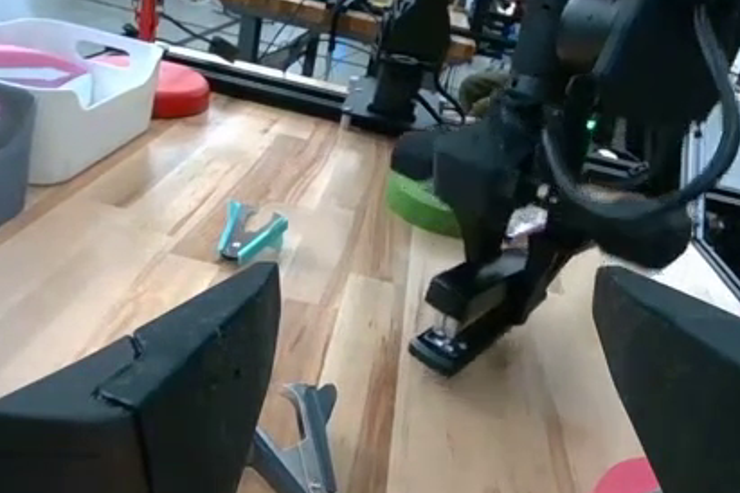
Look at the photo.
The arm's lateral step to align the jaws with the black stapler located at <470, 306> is 3.4cm to the right.
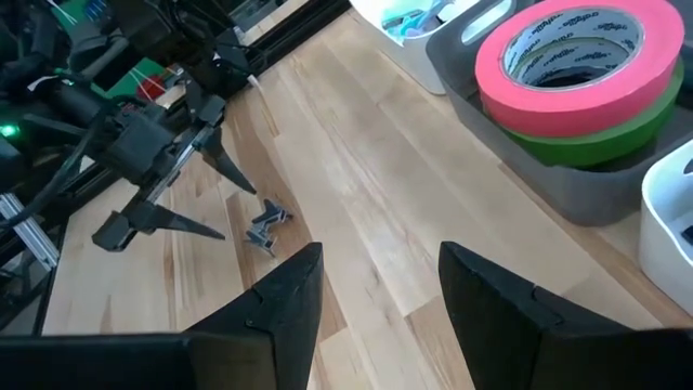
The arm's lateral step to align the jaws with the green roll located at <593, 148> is 14.6cm to the right.
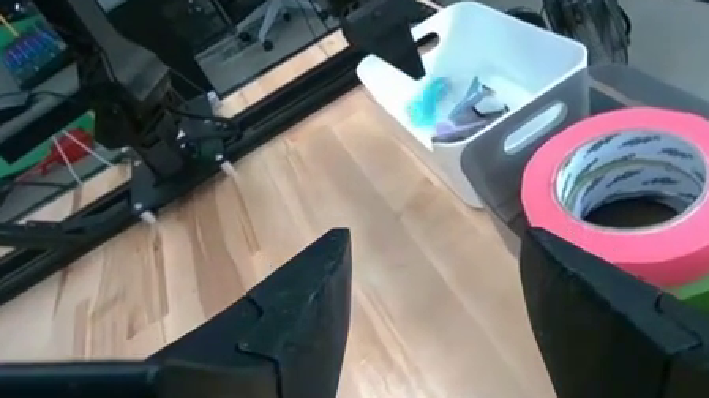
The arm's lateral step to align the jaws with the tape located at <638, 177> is 14.7cm to the right.
